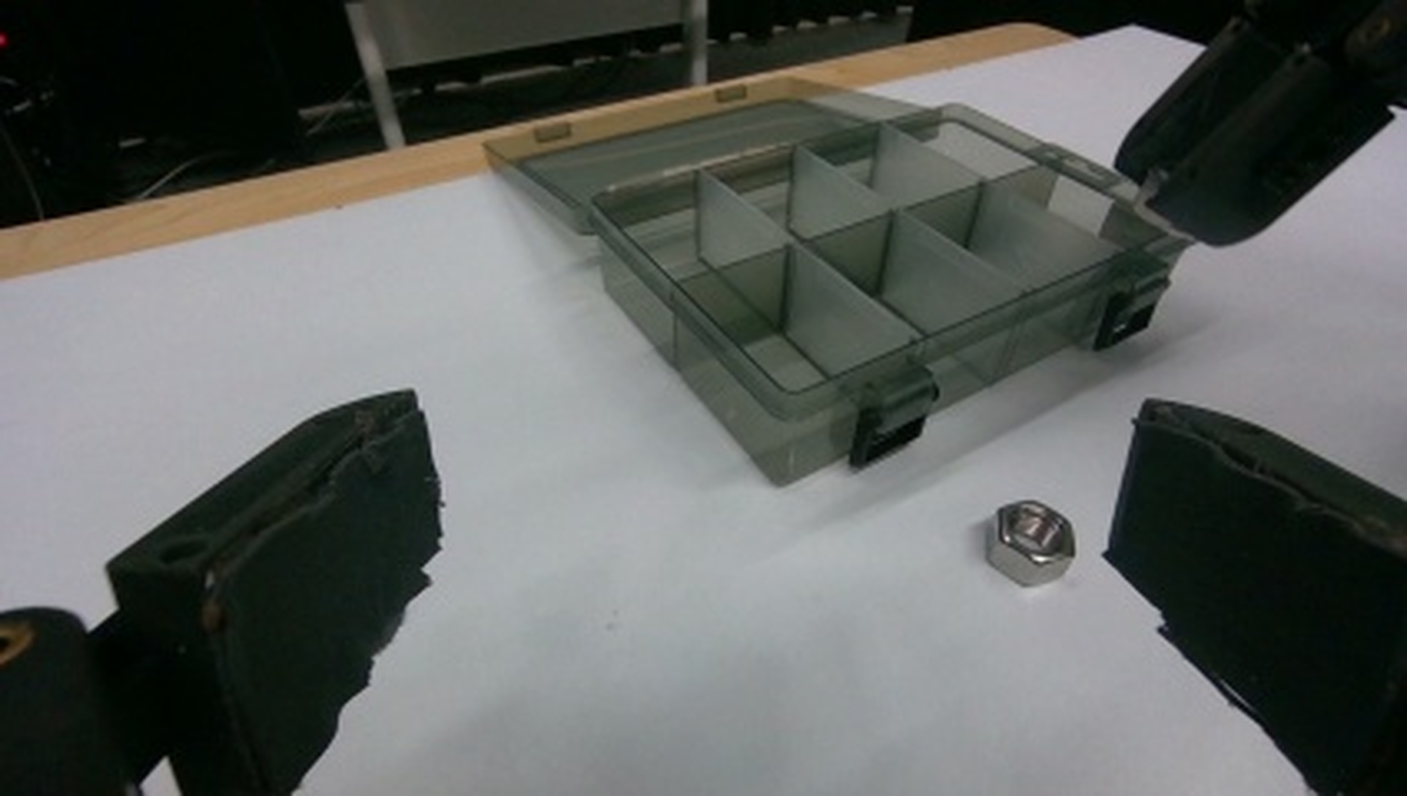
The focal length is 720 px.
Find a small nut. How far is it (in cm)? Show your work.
Position in the image: (1033, 542)
Edges: (987, 543), (1073, 543)
Size in the image = 1073 - 987 = 86 px
Actual size ≈ 2.3 cm
Depth = focal length * actual size / size in the image = 720 * 2.3 / 86 = 19.3 cm
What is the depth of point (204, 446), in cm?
23.6
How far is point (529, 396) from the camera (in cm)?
25.5
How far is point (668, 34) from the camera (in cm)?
211.2
